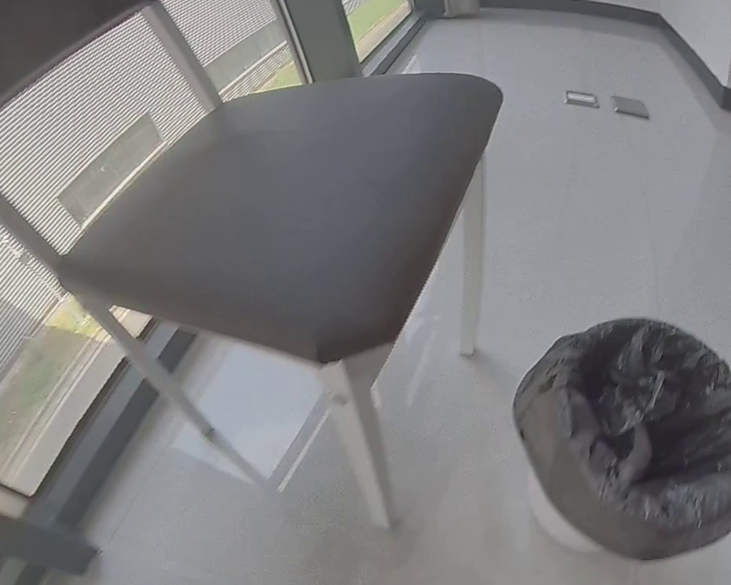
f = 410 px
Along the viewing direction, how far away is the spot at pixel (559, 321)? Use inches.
Around 30in.
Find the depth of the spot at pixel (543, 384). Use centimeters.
Approximately 42cm.
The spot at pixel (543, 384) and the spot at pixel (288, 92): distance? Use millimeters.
Estimated: 435mm.
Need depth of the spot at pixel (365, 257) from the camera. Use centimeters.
It's 25cm away.
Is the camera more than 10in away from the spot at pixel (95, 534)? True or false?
true
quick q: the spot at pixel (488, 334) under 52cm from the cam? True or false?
false
